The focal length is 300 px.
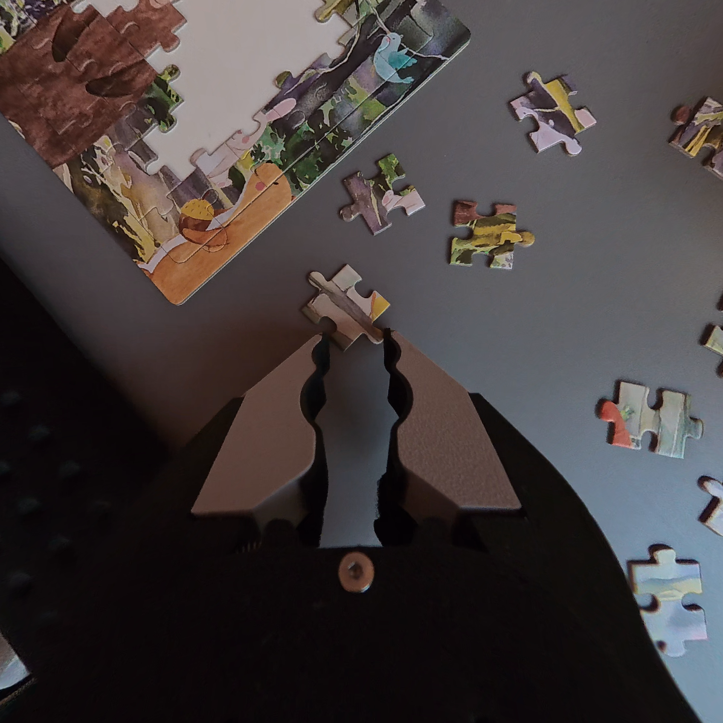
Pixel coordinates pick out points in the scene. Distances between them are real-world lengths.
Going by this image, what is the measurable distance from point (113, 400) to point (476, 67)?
0.842ft

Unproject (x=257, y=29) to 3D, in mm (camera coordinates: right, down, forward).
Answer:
(-58, -183, 168)

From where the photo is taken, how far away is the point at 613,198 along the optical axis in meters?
0.156

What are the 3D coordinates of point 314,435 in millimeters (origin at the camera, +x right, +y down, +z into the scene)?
(-12, 20, 80)

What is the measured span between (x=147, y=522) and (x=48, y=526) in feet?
0.407

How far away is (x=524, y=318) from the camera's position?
0.504ft

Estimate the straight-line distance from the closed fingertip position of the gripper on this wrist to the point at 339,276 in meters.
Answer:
0.033

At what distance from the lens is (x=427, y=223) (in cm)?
15.8

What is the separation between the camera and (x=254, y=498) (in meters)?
0.066

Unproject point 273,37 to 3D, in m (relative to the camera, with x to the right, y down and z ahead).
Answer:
(-0.048, -0.179, 0.167)

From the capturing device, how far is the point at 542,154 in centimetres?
15.9

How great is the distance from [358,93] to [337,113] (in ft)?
0.052

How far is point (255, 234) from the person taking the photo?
0.526 ft

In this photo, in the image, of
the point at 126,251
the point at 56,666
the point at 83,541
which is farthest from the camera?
the point at 126,251

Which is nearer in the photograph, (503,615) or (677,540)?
(503,615)

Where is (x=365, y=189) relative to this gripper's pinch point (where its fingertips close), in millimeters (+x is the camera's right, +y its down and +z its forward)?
(4, -77, 6)

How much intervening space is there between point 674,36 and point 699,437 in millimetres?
209

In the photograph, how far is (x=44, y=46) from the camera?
6.69 inches

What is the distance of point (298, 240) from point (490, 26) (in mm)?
156

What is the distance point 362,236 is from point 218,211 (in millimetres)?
78

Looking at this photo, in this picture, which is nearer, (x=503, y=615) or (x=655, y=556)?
(x=503, y=615)

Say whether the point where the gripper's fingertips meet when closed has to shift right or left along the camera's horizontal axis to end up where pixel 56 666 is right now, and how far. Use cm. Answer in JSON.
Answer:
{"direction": "left", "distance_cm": 4.2}

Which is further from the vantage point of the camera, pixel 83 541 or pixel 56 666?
pixel 83 541

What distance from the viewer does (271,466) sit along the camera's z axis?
0.072 metres

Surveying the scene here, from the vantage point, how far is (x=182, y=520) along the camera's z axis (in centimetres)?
6.2

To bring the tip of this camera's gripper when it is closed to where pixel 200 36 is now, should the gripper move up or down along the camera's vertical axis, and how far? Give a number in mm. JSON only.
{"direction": "up", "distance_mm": 167}

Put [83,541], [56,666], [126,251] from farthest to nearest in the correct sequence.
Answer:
1. [126,251]
2. [83,541]
3. [56,666]
